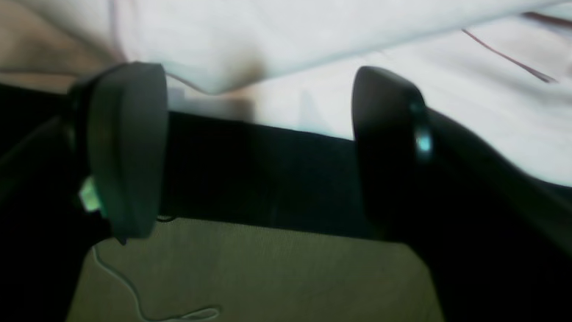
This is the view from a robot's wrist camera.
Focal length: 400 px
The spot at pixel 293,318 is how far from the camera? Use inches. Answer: 48.0 inches.
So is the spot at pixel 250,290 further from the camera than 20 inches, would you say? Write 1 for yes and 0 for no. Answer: 1
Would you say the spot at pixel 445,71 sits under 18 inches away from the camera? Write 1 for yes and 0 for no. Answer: 1
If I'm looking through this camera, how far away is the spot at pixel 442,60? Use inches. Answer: 7.4 inches.
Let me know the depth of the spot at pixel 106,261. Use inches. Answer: 42.0 inches.
